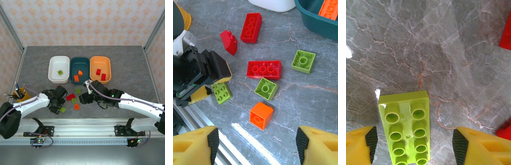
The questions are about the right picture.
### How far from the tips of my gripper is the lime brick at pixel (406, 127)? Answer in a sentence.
Distance from the claw tips to the lime brick at pixel (406, 127) is estimated at 0.008 meters.

